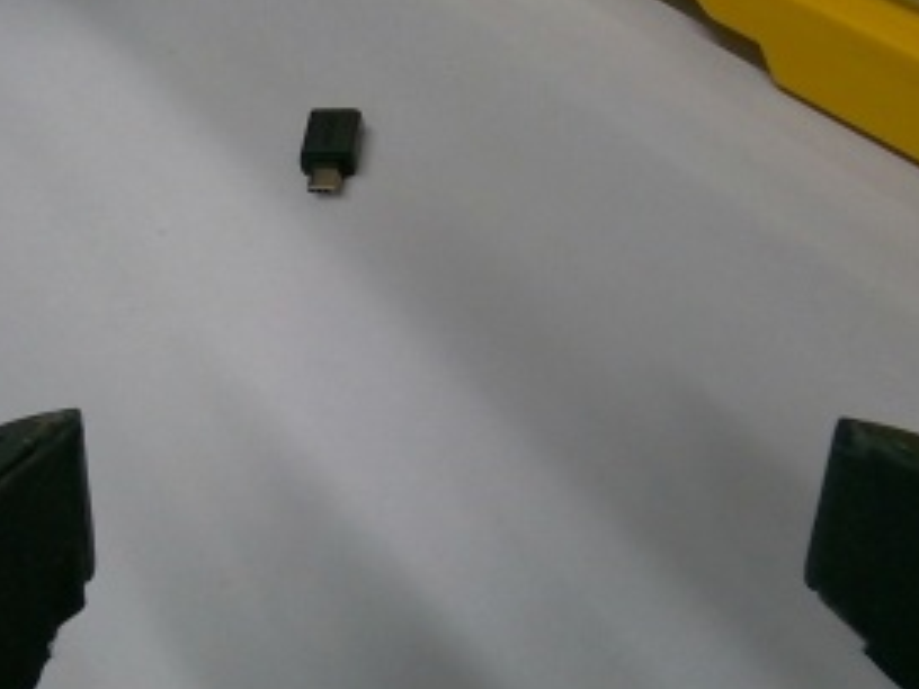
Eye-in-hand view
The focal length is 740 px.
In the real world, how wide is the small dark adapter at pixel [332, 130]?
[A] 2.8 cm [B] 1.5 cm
B
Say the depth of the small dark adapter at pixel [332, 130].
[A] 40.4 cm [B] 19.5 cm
B
